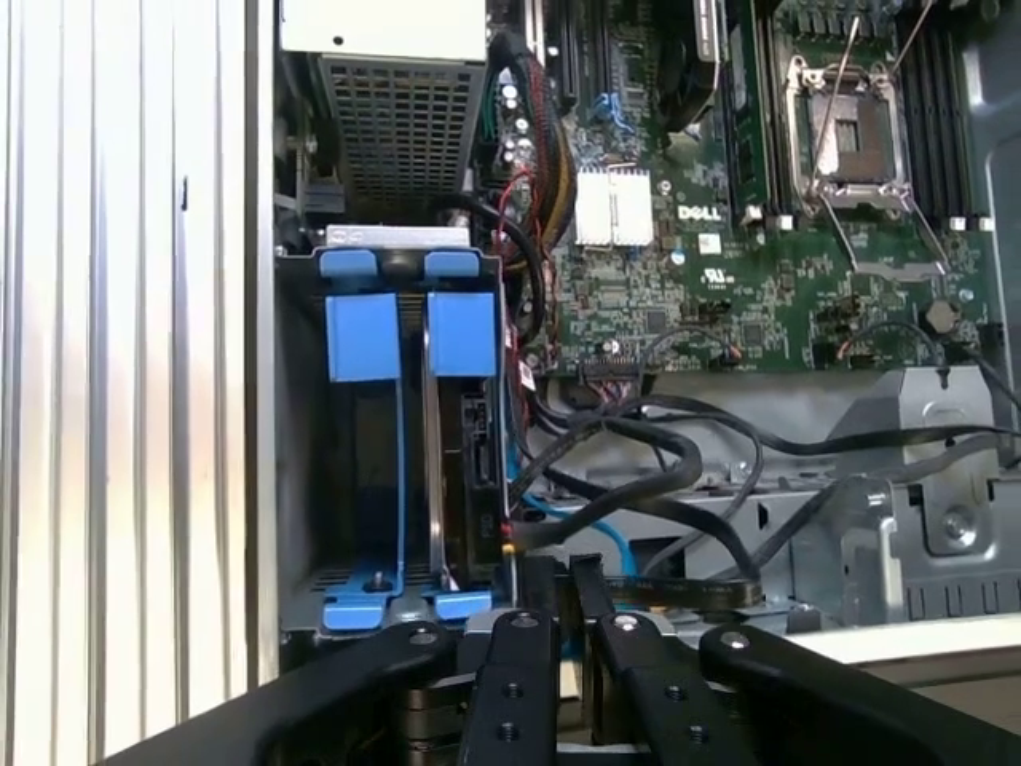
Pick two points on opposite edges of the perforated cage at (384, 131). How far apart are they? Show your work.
Physical span ≈ 4.9 cm
Endpoints: (338, 129), (470, 135)
Span in the image = sqrt((470 - 338)^2 + (135 - 129)^2) = 132 px
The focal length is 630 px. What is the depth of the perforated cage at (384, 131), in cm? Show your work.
Distance from the camera = focal length * physical span / span in the image = 630 * 4.9 / 132 = 23.4 cm
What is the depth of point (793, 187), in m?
0.374
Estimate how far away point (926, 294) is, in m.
0.385
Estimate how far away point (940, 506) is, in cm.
28.1
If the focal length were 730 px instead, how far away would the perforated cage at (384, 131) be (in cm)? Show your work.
Distance from the camera = focal length * physical span / span in the image = 730 * 4.9 / 132 = 27.1 cm
